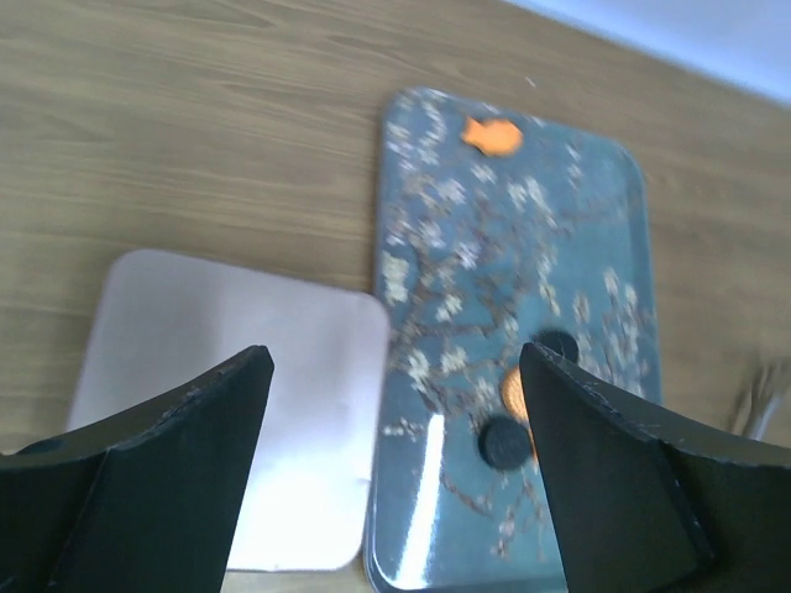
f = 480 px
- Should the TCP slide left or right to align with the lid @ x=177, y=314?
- It's left for the lid @ x=177, y=314.
